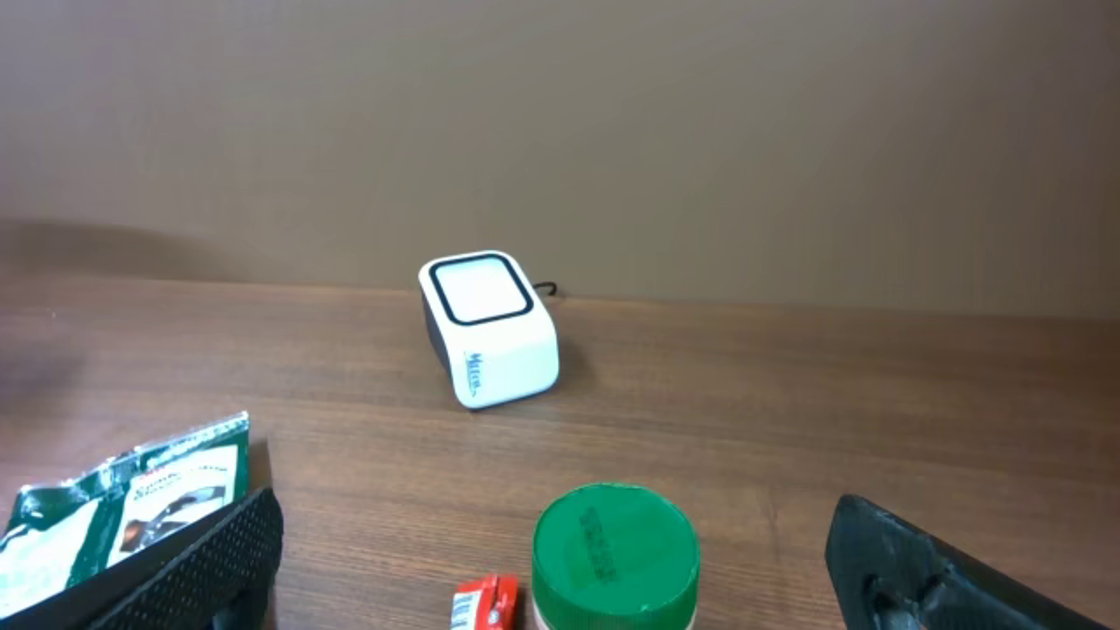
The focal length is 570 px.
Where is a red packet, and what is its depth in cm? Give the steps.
Pixel: (483, 602)
Opposite edges: (454, 602), (515, 602)
Apparent size = 515 - 454 = 61 px
Physical size ~ 3.1 cm
Depth = focal length * physical size / apparent size = 570 * 3.1 / 61 = 29.0 cm
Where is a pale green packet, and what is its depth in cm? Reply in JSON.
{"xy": [91, 518], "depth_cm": 32.7}
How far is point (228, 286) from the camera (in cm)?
69.1
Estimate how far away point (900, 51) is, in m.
0.485
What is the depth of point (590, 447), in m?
0.405
